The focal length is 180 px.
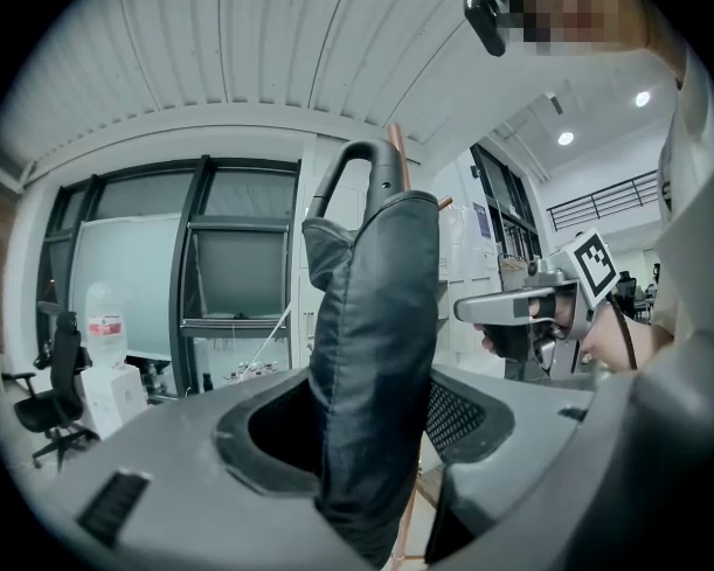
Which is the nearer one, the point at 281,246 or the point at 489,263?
the point at 281,246

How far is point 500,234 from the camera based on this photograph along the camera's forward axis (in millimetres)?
2644

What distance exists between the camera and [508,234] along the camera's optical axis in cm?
285.8

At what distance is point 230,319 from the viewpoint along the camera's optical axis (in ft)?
4.194

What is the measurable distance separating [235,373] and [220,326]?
63.8cm

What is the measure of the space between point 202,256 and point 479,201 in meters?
3.233

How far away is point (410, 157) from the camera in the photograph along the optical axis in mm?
1539

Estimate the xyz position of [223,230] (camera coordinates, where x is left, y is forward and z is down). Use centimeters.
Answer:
(112.8, 125.6, -45.8)

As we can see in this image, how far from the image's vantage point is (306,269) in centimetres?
70.3

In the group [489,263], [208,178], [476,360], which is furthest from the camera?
[489,263]

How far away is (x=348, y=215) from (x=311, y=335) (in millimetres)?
561

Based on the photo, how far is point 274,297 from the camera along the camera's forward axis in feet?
4.673

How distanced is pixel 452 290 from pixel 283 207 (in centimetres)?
159.7

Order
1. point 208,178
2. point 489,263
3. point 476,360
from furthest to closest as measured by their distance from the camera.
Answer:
point 489,263, point 208,178, point 476,360

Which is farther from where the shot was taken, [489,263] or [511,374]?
[489,263]

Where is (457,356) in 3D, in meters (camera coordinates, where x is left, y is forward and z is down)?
(-0.608, 0.947, 0.438)

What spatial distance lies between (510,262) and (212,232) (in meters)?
3.447

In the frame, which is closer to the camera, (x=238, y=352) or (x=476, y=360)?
(x=476, y=360)

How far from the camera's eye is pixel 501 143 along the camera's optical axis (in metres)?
2.985

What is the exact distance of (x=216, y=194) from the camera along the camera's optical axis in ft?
4.315

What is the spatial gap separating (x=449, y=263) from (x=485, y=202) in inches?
78.11

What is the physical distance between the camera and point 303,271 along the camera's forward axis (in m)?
0.698

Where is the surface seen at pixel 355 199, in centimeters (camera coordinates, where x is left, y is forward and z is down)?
(0.7, 81.8, -42.8)
